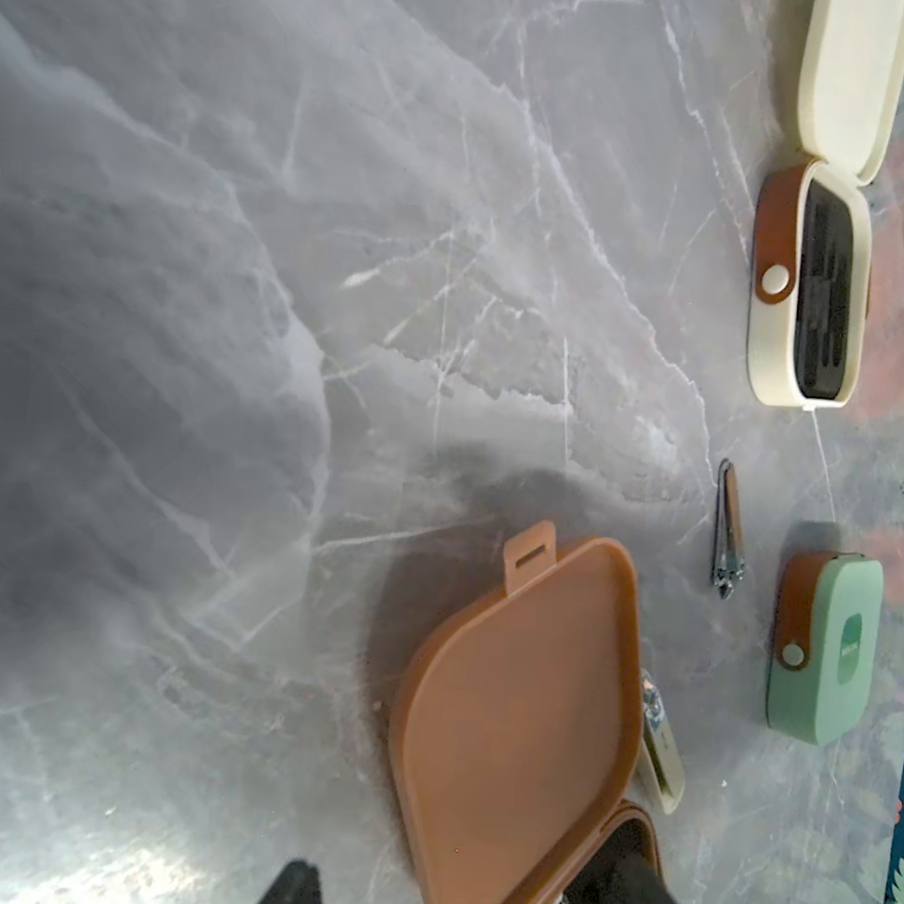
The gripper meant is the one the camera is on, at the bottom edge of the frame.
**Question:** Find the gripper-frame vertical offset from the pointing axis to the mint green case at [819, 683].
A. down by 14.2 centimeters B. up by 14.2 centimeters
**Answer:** A

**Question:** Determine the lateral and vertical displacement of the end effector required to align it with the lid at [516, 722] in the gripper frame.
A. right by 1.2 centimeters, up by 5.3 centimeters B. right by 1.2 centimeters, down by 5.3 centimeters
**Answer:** B

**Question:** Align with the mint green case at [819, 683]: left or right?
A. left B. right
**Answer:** B

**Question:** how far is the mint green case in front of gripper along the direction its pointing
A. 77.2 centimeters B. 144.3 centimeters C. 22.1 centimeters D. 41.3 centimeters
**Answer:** C

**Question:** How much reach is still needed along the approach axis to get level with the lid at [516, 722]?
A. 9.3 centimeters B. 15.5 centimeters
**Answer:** A

